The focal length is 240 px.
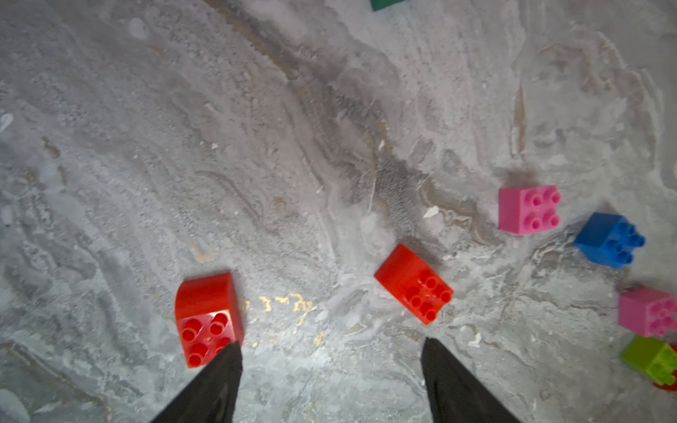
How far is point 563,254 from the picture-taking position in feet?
0.681

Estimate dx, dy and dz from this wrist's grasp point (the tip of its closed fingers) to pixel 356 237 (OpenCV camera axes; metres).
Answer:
(0.017, -0.036, 0.077)

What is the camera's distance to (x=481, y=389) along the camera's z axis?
0.220 feet

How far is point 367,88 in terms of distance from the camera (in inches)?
6.25

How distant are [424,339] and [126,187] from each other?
234 mm

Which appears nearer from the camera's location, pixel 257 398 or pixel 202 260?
pixel 202 260

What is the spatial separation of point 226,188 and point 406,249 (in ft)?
0.425

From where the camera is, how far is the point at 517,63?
0.174 meters

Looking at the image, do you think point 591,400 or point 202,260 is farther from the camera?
point 591,400

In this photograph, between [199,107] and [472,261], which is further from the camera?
[472,261]

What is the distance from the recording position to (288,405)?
0.600ft

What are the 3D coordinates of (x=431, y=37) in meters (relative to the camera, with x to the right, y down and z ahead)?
(0.067, -0.114, 0.161)

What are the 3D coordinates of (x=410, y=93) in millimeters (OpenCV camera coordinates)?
(54, -79, 164)

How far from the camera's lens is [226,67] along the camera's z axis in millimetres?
143

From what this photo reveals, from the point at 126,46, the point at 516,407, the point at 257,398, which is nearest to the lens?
the point at 126,46

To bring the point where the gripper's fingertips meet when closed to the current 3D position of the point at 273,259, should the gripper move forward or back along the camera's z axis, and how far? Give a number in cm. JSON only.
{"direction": "forward", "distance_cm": 7.0}

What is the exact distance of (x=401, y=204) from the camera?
175mm

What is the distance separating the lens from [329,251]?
17.1 centimetres

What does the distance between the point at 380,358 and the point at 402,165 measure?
143mm

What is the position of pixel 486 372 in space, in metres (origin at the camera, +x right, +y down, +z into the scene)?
(0.138, 0.131, 0.212)

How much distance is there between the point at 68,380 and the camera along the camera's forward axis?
152 mm

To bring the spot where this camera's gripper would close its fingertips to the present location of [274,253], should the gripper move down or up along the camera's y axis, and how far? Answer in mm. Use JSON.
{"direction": "up", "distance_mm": 26}

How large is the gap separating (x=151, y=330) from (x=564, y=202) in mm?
328

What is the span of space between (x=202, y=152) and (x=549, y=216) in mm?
242

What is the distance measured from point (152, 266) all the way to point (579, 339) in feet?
1.204

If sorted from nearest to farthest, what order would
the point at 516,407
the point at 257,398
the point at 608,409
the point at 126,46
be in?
the point at 126,46 < the point at 257,398 < the point at 516,407 < the point at 608,409

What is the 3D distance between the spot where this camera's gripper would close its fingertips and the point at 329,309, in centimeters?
8.3
